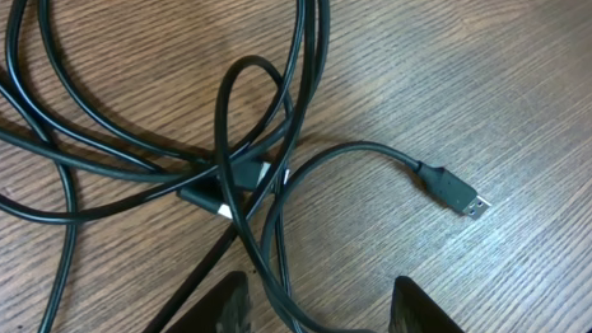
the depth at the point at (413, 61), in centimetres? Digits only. 20.3
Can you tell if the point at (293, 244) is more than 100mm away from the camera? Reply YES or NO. YES.
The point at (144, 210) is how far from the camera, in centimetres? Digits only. 15.9
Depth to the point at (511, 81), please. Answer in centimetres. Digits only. 22.8
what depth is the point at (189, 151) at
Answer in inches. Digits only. 6.5
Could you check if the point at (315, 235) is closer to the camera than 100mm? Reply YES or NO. NO.
